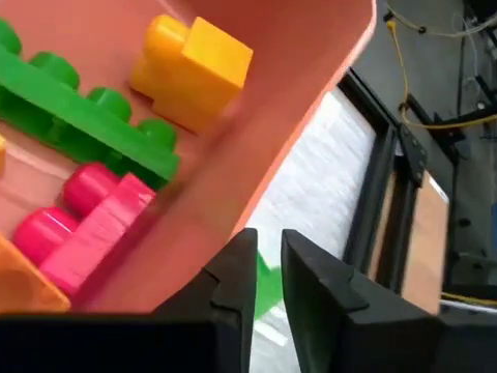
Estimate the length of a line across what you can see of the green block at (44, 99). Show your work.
Real size ≈ 4.4 cm
Edges: (24, 132), (67, 63)
Size in pixels = sqrt((67 - 24)^2 + (132 - 63)^2) = 81 px
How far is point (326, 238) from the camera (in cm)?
31.0
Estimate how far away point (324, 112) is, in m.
0.359
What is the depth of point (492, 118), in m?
2.526
